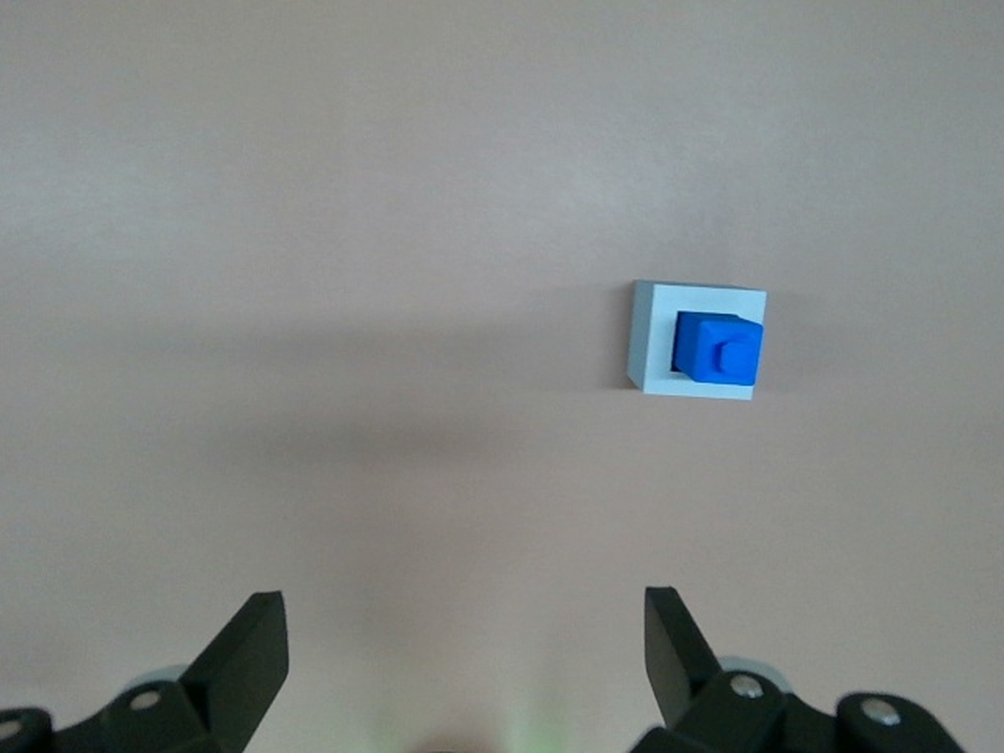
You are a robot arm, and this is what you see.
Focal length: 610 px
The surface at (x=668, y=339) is 75 millimetres above the table.
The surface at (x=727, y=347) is 126 millimetres above the table.
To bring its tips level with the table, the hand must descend 427 millimetres.
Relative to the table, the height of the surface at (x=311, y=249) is 0 millimetres.
